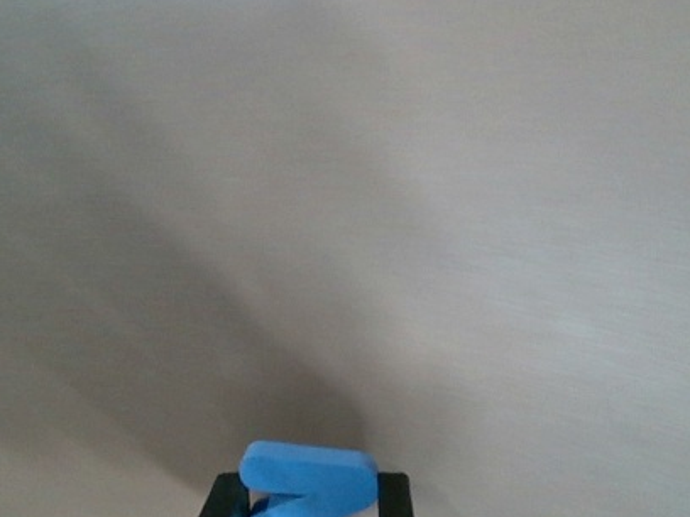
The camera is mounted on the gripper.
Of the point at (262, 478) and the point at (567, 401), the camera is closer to the point at (262, 478).
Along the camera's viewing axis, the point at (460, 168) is 6.4 inches out.
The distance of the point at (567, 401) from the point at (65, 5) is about 6.3 inches.
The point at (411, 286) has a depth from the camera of 6.5 inches.
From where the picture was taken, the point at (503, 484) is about 6.8 inches away.
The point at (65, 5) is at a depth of 6.2 inches.
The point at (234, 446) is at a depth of 6.7 inches.
